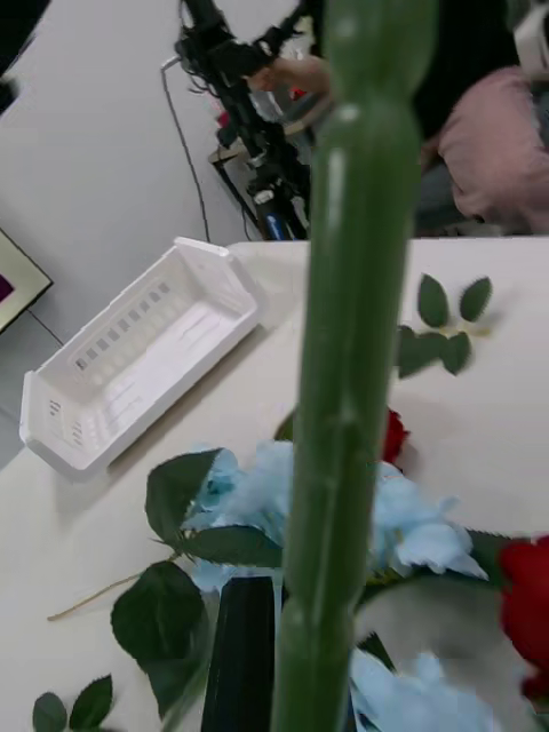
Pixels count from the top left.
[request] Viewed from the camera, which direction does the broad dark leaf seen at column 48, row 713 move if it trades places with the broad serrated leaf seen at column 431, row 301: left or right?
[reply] Right.
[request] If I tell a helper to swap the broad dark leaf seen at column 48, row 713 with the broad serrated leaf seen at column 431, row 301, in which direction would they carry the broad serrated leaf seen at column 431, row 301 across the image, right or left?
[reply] Left.
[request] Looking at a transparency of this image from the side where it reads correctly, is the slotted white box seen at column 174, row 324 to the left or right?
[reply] Left.
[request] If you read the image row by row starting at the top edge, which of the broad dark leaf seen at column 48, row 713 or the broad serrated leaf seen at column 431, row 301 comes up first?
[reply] The broad serrated leaf.
